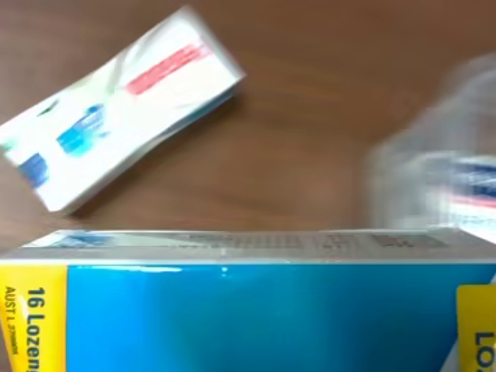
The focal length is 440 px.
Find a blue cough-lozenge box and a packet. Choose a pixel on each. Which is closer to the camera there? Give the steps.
Blue cough-lozenge box: at (241, 357), depth ≈ 6.3 cm
Packet: at (73, 141), depth ≈ 21.5 cm
Compare the depths: 6.3 < 21.5
Closer to the camera: blue cough-lozenge box
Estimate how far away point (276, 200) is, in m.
0.266
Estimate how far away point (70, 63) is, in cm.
24.4
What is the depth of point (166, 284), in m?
0.062
